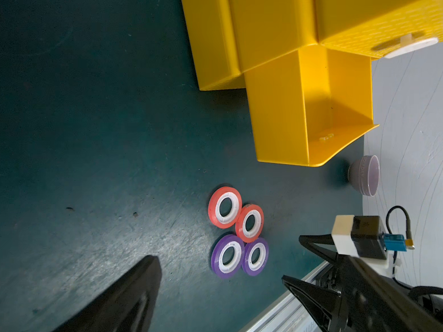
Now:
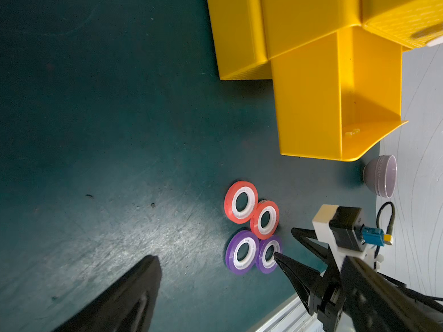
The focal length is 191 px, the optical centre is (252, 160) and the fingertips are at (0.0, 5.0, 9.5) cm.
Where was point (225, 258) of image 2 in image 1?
[211, 263]
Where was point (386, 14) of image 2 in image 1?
[337, 36]
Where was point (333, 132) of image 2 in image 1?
[300, 140]
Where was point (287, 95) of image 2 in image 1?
[260, 105]
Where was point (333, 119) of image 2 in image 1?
[299, 129]
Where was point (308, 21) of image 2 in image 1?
[273, 40]
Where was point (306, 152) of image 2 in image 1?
[279, 158]
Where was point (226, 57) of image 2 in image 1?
[204, 69]
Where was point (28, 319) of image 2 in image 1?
out of view
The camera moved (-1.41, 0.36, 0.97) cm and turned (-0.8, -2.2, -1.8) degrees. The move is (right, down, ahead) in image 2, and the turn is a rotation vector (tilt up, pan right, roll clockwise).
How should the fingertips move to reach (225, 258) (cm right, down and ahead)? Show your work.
Same point in image 1: (211, 263)
Lens distortion: small
Corrected for the turn = (211, 263) rotated by (0.8, 2.2, 1.8) degrees = (216, 258)
Disparity in x = 216 - 225 = -9 px, too small to triangulate
Depth: about 24.0 cm
Right of the camera: about -3.3 cm
Down from the camera: about 11.6 cm
From the fingertips = (right, down, depth) - fingertips = (-3.3, 11.6, 24.0) - (0.0, 5.0, 9.5) = (-3.3, 6.6, 14.5) cm
Between the fingers? no
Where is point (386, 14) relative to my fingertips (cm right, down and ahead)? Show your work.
Same point in image 1: (337, 36)
Lens distortion: small
Corrected for the turn = (337, 36) rotated by (0.8, 2.2, 1.8) degrees = (351, 33)
Disparity in x = 351 - 386 = -35 px
Pixels from centre = 351 - 252 = 99 px
Depth = (focal length * move right - pixels from centre * move ahead) / disparity = (191 * (-1.41) - 99 * 0.97) / (-35) = (-269.31 - 96.03) / (-35) = -365.34 / (-35) = 10.4 cm
Right of the camera: about 7.3 cm
Down from the camera: about -7.5 cm
From the fingertips = (right, down, depth) - fingertips = (7.3, -7.5, 10.4) - (0.0, 5.0, 9.5) = (7.3, -12.5, 0.9) cm
Between the fingers? no
